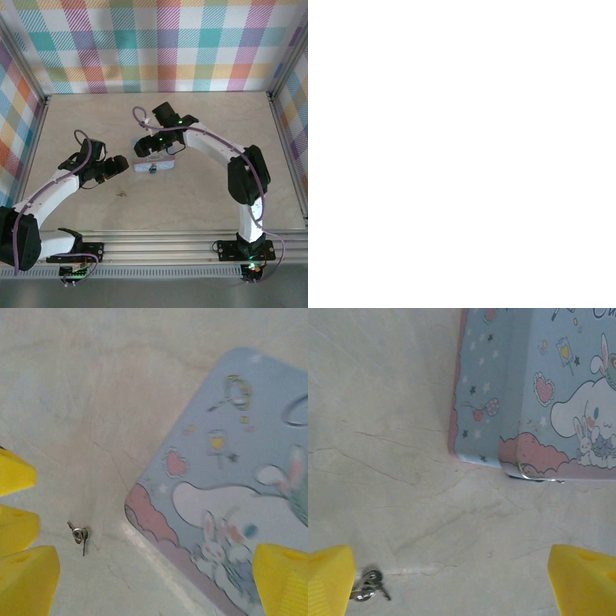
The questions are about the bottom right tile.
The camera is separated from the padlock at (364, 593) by 0.17 metres.
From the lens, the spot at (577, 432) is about 0.16 metres away.
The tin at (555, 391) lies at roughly 0.15 metres from the camera.
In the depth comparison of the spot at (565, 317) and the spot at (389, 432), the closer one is the spot at (565, 317).
